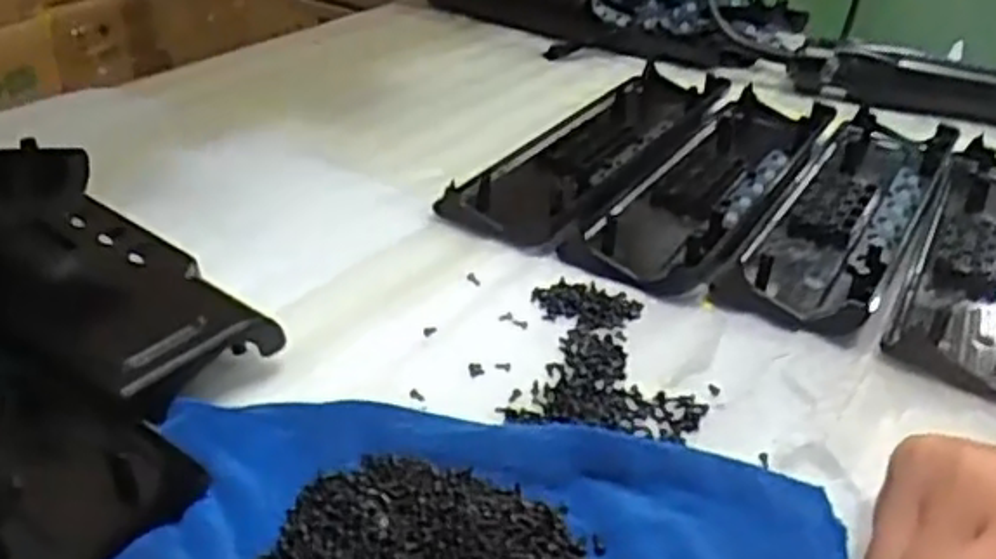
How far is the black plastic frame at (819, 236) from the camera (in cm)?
50.7
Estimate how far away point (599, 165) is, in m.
0.546
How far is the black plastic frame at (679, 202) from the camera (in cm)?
52.5
